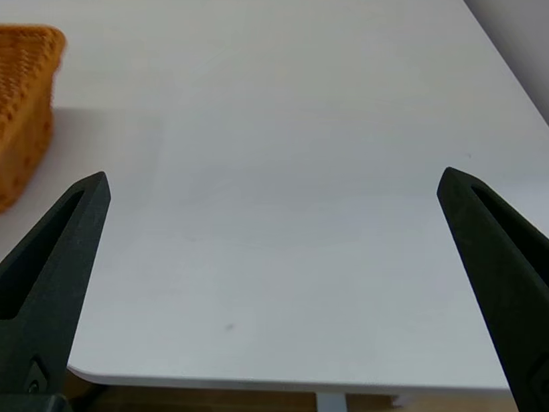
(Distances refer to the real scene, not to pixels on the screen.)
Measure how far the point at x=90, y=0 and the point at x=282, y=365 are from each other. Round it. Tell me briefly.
It's about 0.55 meters.

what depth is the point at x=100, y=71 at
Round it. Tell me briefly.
It's 0.45 meters away.

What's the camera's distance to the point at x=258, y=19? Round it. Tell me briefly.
0.54 meters.

